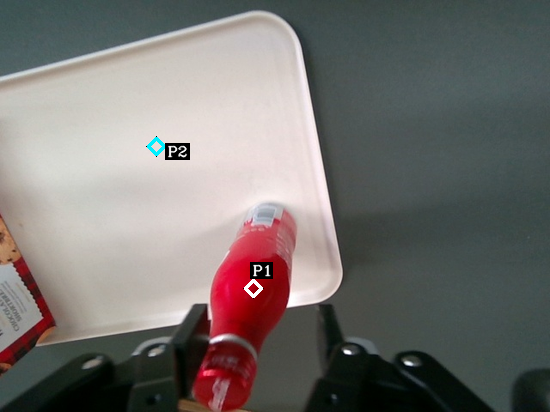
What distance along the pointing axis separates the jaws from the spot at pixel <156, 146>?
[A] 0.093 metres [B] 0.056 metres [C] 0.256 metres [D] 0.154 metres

[D]

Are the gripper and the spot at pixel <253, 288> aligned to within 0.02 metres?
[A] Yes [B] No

[A]

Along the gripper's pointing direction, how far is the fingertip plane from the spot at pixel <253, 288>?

0.021 metres

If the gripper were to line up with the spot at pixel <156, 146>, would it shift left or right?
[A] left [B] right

[A]

